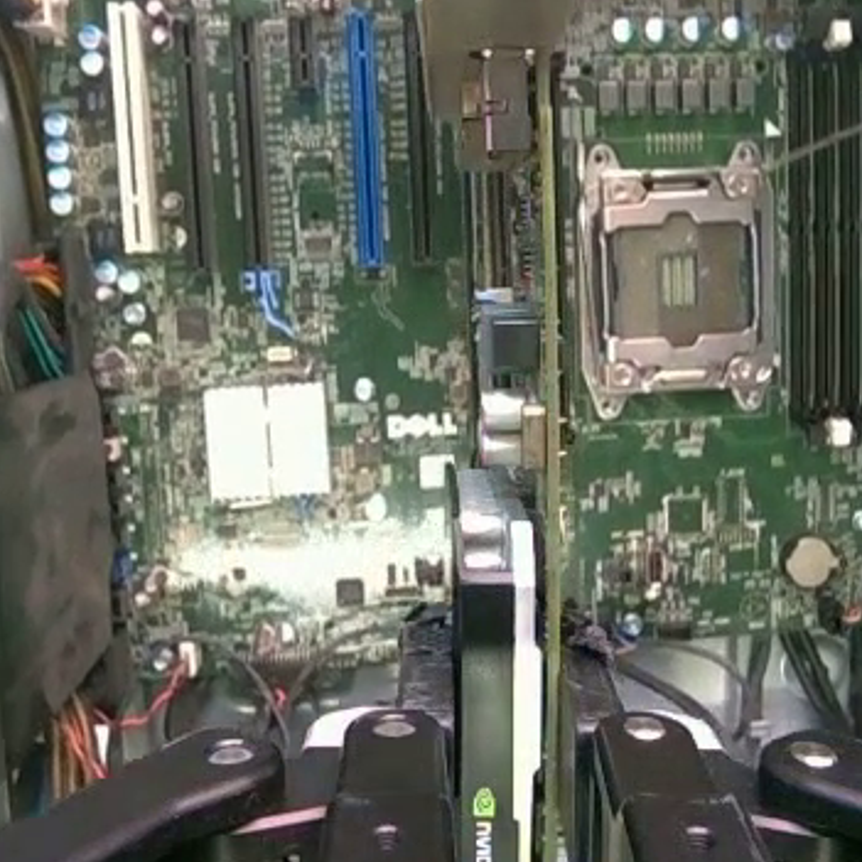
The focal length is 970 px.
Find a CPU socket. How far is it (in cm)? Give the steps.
Location: (671, 241)
Opposite edges: (674, 169), (677, 392)
Apparent size = √((677 − 674)² + (392 − 169)²) = 223 px
Actual size ≈ 8.4 cm
Depth = focal length × actual size / apparent size = 970 × 8.4 / 223 = 36.5 cm
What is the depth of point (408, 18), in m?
0.349
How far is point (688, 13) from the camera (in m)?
0.359
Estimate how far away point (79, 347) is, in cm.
33.6
